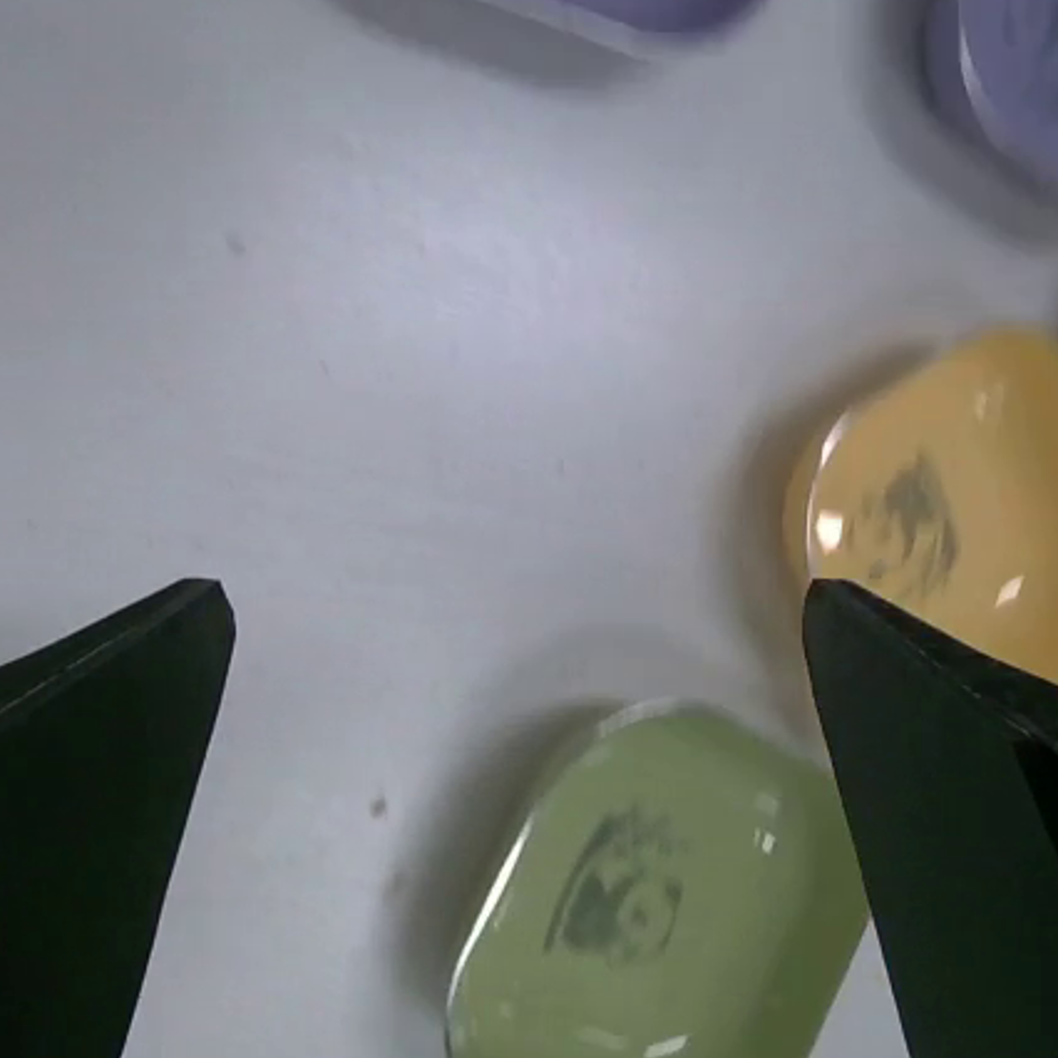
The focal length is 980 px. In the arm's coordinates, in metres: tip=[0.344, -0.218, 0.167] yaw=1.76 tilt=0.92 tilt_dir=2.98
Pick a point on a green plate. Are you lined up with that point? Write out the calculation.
Green plate: at (674, 915)
Where the gripper would land if it went straight down: (318, 527)
Offset right in the image: about 0.122 m
Offset up in the image: about -0.144 m
Image right, in the arm's axes = (cos(yaw), sin(yaw)) = (cos(1.76), sin(1.76)) = (-0.188, 0.982)
Image up, in the arm's axes = (-sin(yaw), cos(yaw)) = (-0.982, -0.188)
Move = offset right * image right + offset up * image up = 0.122 * (-0.188, 0.982) + (-0.144) * (-0.982, -0.188) = (0.118, 0.147) m
Goal = tip + move = (0.344, -0.218) + (0.118, 0.147) = (0.462, -0.071) m
Length of the move = sqrt(0.118^2 + 0.147^2) = 0.189 m
Lined up (within 0.02 m)? 0.189 >= 0.02, so no
